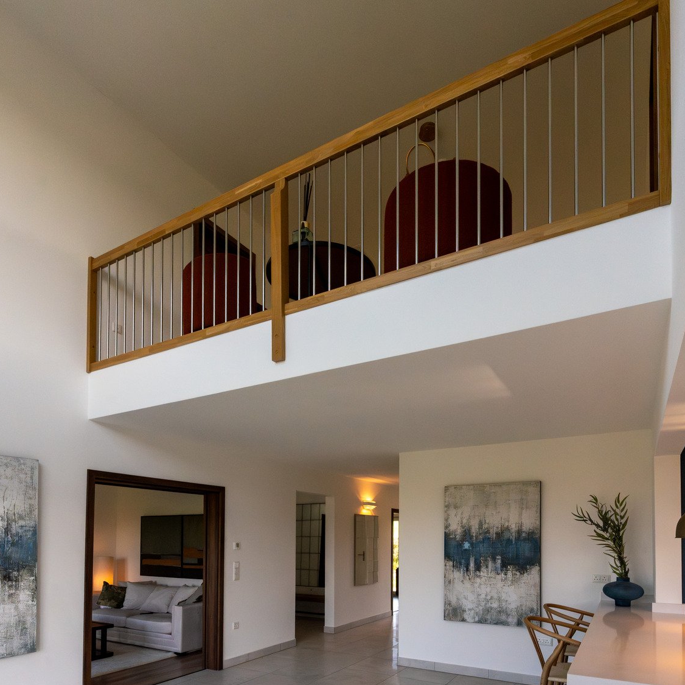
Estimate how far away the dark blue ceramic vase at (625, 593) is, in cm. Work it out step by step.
Endpoints: (606, 583), (630, 605)
True size ≈ 27.3 cm
Size in the image = √((630 − 606)² + (605 − 583)²) = 33 px
Focal length ≈ 700 px
Depth = focal length × true size ÷ size in the image = 700 × 27.3 ÷ 33 = 579.1 cm
